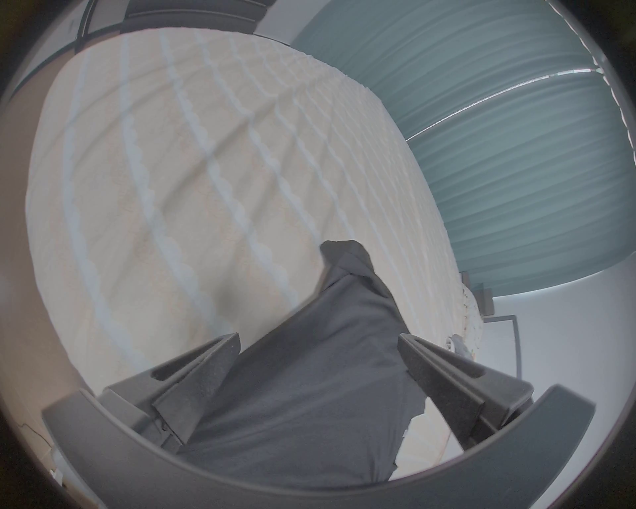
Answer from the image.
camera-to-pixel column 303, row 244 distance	0.21 m
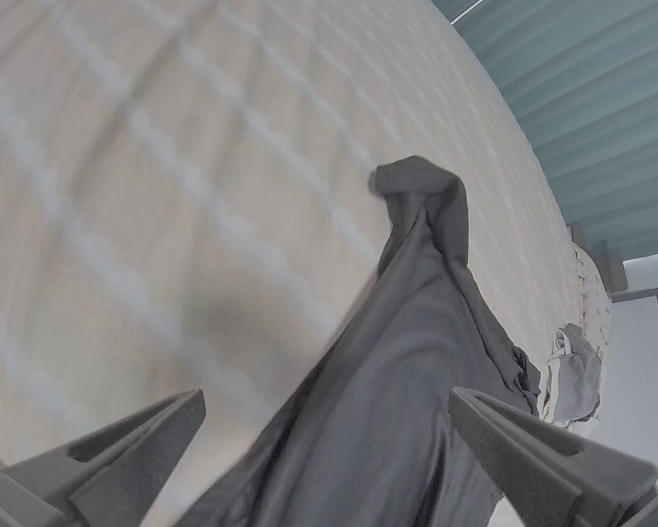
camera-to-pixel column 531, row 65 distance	0.90 m
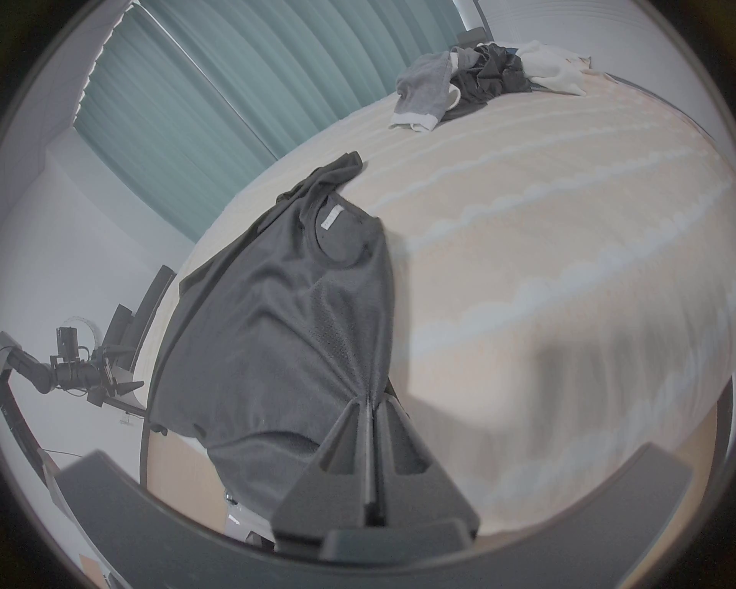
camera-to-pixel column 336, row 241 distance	0.18 m
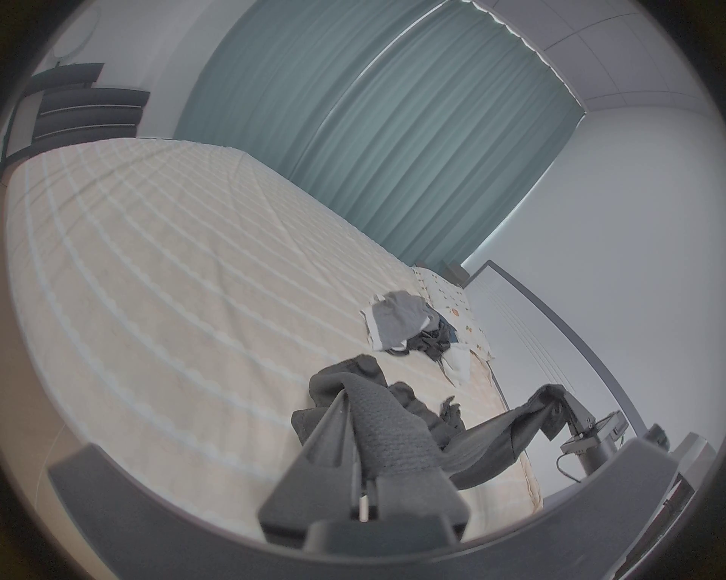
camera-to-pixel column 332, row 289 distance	0.57 m
